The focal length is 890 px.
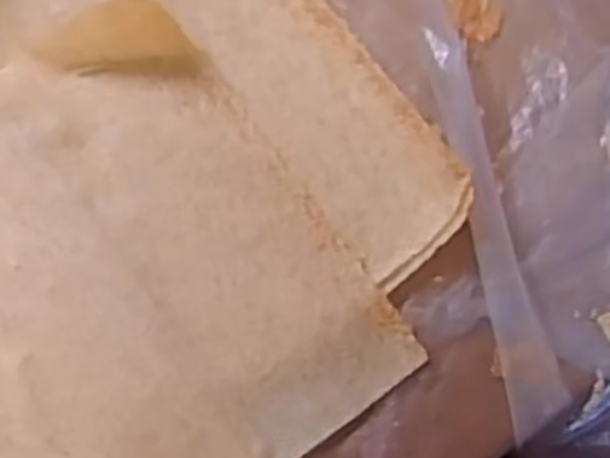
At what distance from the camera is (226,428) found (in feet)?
1.379

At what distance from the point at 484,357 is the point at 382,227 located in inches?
3.20

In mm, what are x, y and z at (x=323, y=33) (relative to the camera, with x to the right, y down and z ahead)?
(9, -97, 469)

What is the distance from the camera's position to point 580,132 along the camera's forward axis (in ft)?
1.508

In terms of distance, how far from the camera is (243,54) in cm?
47.3

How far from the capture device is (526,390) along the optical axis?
0.423m

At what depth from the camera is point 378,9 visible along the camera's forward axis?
47.6 cm

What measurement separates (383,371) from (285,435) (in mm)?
57

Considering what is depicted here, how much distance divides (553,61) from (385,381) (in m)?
0.186

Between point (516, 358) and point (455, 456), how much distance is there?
2.20 inches

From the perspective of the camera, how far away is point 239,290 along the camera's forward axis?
0.440m

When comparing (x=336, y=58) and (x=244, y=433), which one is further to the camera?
(x=336, y=58)

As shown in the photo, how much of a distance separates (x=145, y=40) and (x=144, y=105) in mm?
32

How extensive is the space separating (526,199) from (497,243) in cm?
3.2

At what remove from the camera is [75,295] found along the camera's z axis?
43.6 cm

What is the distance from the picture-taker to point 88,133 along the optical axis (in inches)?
18.13

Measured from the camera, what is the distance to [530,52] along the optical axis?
0.475 m

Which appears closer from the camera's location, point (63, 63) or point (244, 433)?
point (244, 433)

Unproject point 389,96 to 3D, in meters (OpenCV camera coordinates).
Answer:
(0.042, -0.065, 0.455)

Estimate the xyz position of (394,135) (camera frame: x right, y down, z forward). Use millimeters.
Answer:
(45, -45, 454)
